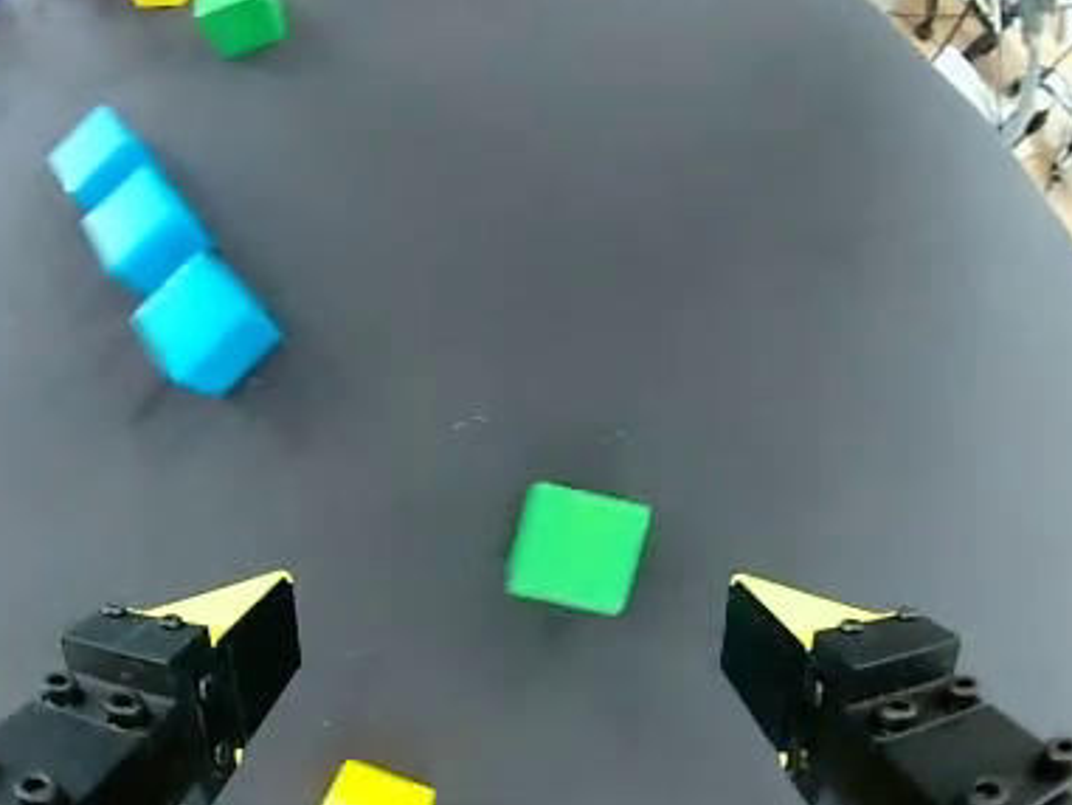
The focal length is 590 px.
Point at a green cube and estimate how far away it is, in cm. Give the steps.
Pixel: (583, 547)
Edges: (515, 536), (639, 563)
Apparent span = √((639 − 515)² + (563 − 536)²) = 127 px
Real span ≈ 3.4 cm
Depth = focal length × real span ÷ apparent span = 590 × 3.4 ÷ 127 = 15.8 cm
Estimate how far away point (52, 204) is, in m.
0.199
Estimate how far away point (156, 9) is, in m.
0.221
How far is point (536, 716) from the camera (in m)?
0.168
